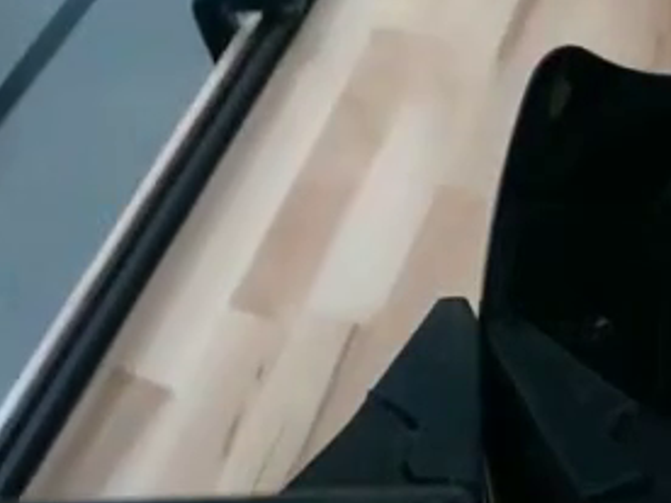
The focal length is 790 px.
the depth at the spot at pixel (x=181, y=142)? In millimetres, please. 507 mm.
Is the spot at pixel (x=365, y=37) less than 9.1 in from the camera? No.
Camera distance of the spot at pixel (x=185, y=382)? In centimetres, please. 44.4 cm.
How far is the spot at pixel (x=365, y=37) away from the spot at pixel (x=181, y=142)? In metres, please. 0.144 m.
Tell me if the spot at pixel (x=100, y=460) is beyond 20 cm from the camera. Yes.
